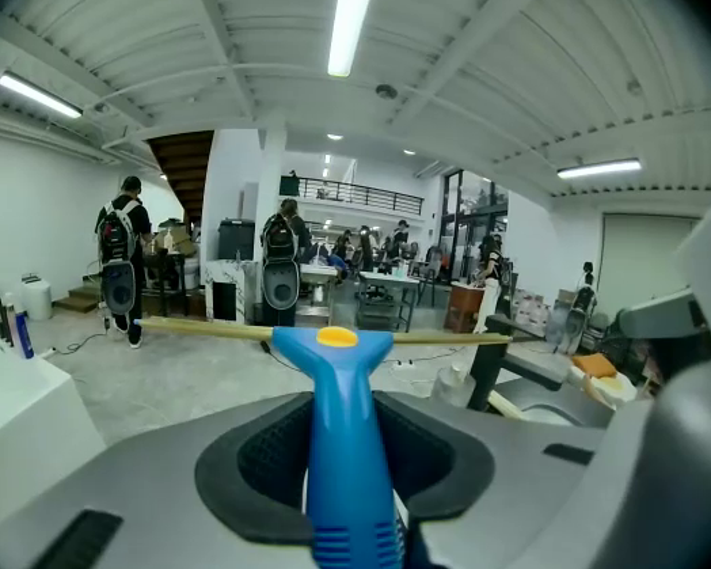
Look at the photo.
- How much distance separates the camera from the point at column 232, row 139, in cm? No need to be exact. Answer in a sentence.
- In camera coordinates, the point at column 232, row 139 has a depth of 246 centimeters.
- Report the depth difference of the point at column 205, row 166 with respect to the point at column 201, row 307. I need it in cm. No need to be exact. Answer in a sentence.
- Subtracting the depth of the point at column 201, row 307 from that of the point at column 205, row 166 gives 48 centimeters.
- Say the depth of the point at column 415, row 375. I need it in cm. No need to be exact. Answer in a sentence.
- The point at column 415, row 375 lies at roughly 173 centimeters from the camera.
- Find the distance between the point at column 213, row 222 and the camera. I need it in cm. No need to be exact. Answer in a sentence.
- From where the picture was taken, the point at column 213, row 222 is about 242 centimeters away.
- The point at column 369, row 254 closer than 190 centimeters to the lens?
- No.
